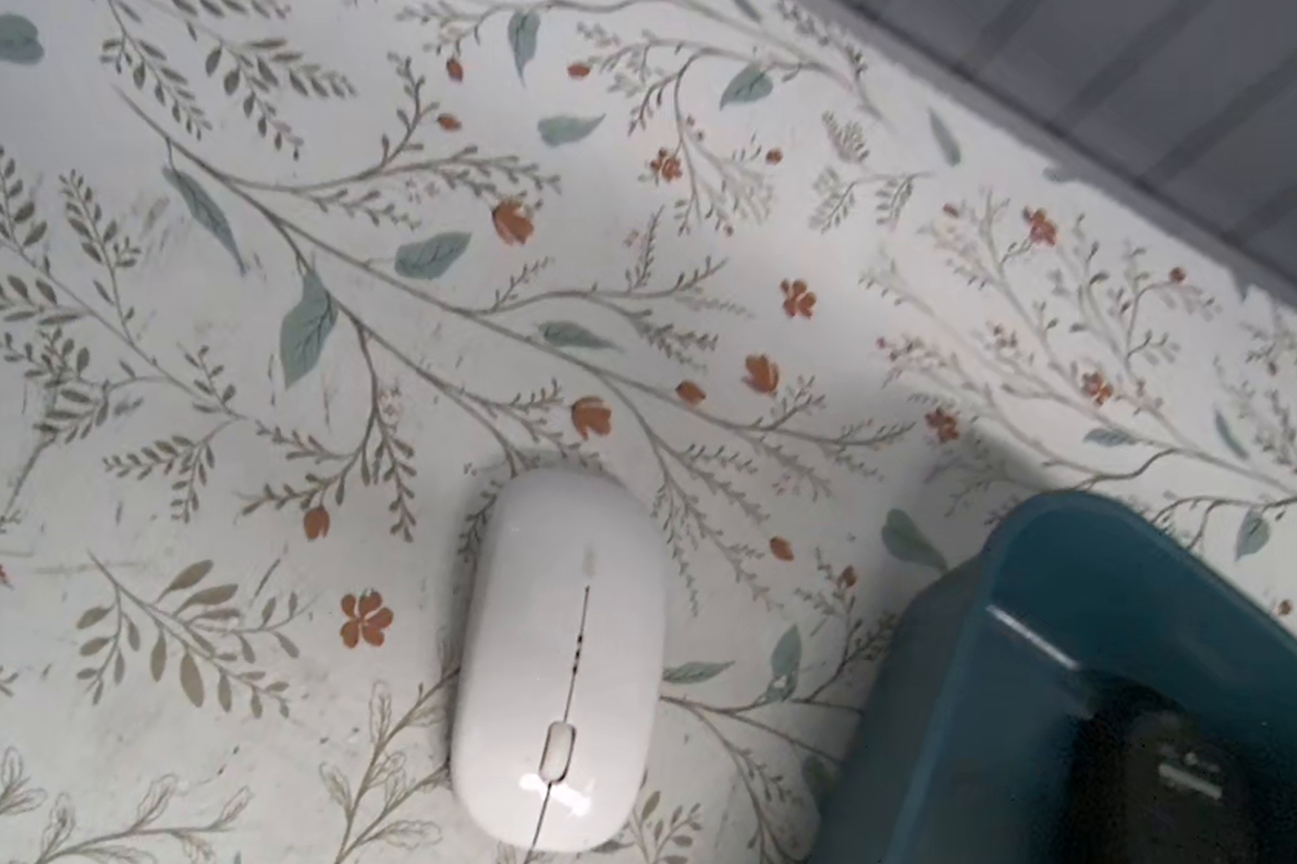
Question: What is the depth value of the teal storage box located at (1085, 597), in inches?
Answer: 14.1

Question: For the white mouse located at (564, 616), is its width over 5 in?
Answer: no

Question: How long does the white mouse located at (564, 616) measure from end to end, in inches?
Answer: 4.1

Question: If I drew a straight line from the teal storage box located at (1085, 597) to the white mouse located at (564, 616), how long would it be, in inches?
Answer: 7.6

